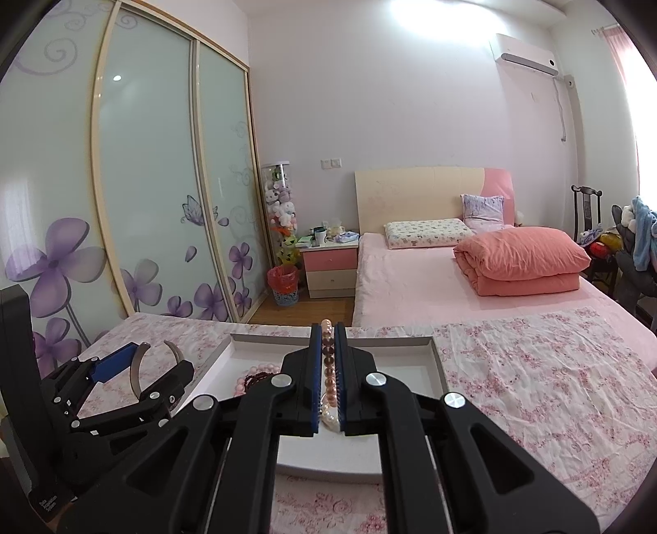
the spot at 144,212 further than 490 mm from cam yes
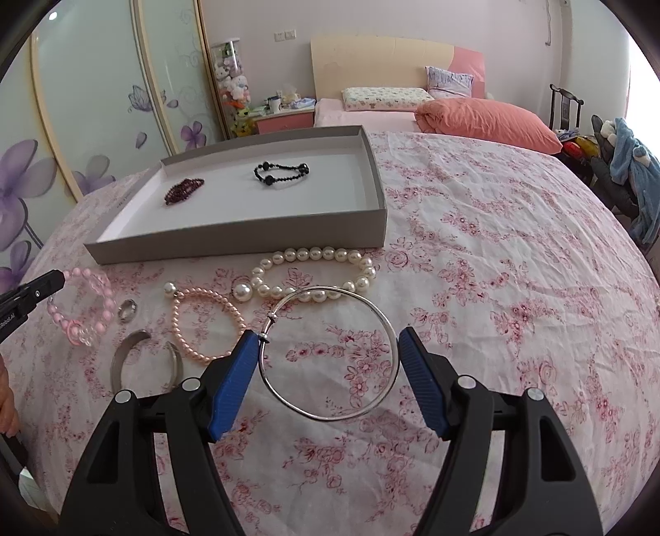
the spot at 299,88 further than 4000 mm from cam no
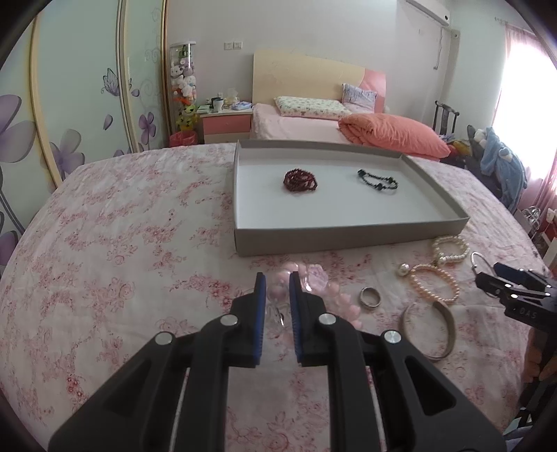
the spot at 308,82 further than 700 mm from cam yes
